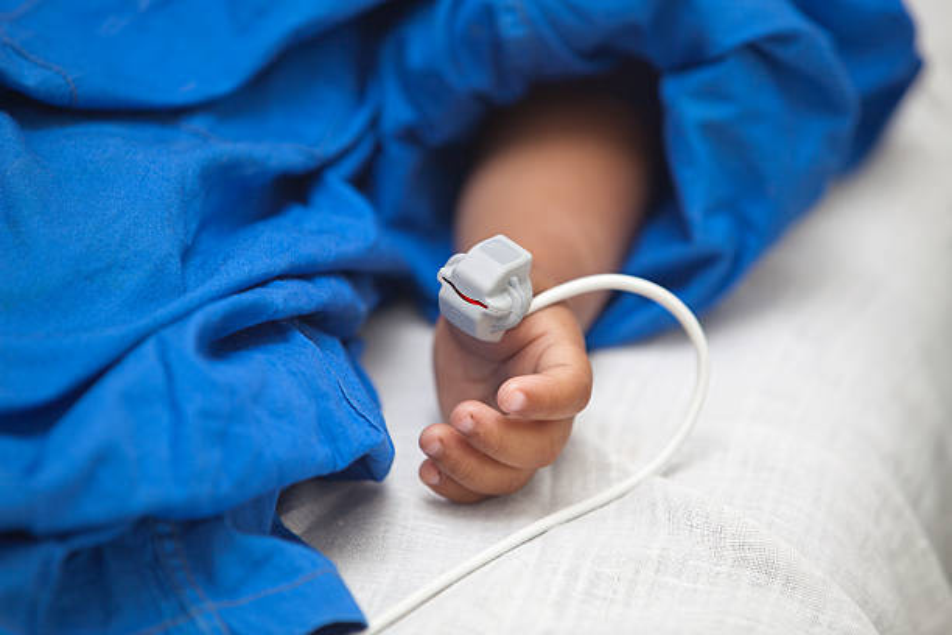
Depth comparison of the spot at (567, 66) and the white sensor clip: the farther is the spot at (567, 66).
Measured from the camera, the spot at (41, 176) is 32cm away.
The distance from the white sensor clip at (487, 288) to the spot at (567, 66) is 11cm.
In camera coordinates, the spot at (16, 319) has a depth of 29cm.
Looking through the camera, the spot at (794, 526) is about 33cm away.
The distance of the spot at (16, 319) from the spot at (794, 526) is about 20cm.
